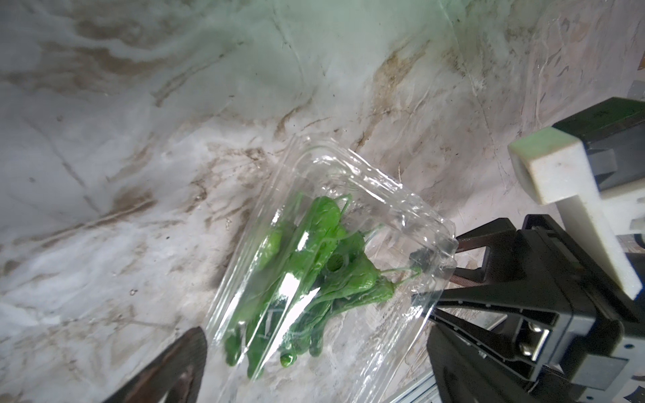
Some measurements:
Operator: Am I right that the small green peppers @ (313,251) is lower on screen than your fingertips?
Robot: No
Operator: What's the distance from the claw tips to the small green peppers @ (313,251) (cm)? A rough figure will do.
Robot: Approximately 5 centimetres
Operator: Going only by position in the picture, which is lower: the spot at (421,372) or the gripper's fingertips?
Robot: The spot at (421,372)
